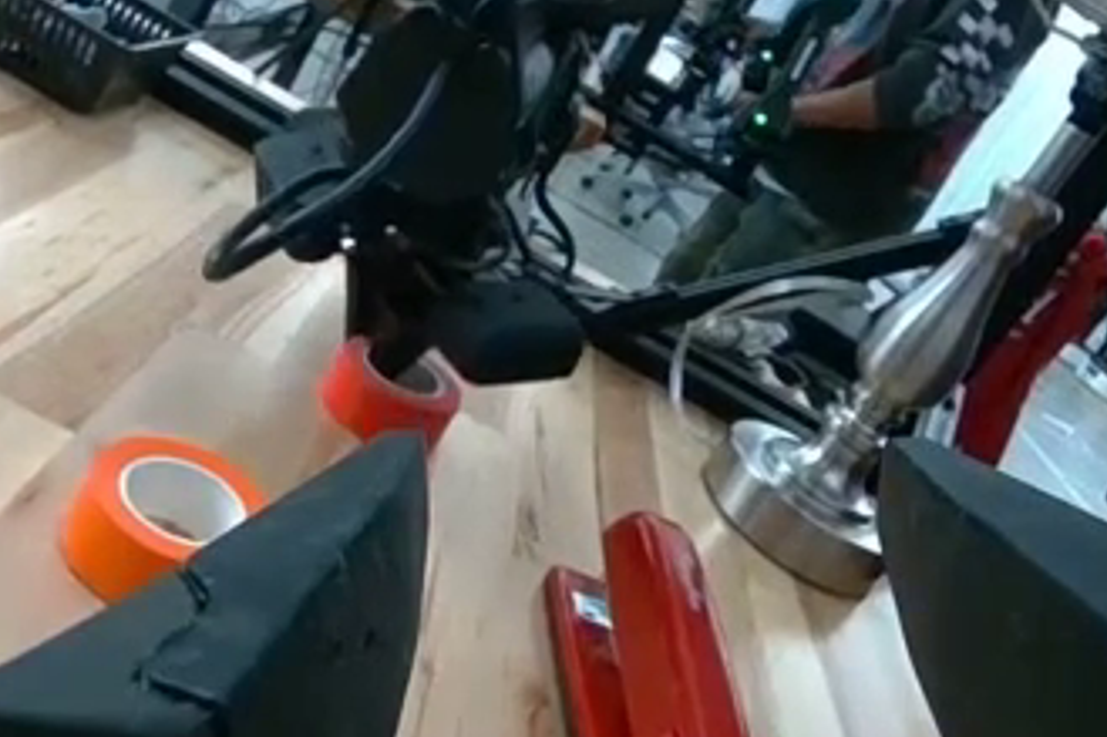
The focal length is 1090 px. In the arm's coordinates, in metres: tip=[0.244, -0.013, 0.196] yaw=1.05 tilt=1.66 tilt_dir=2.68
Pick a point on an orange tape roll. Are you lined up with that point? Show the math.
Orange tape roll: pixel (166, 493)
Going straight down, the gripper lands: below the image
Error right in the image: about -0.070 m
Error up in the image: about 0.237 m
Image right, in the arm's axes = (cos(yaw), sin(yaw)) = (cos(1.05), sin(1.05)) = (0.498, 0.867)
Image up, in the arm's axes = (-sin(yaw), cos(yaw)) = (-0.867, 0.498)
Move = error right * image right + error up * image up = -0.070 * (0.498, 0.867) + 0.237 * (-0.867, 0.498) = (-0.240, 0.057) m
New position = tip + move = (0.244, -0.013) + (-0.240, 0.057) = (0.004, 0.044) m
Length of the move = sqrt((-0.240)^2 + 0.057^2) = 0.247 m
Lined up (within 0.02 m)? 0.247 >= 0.02, so no
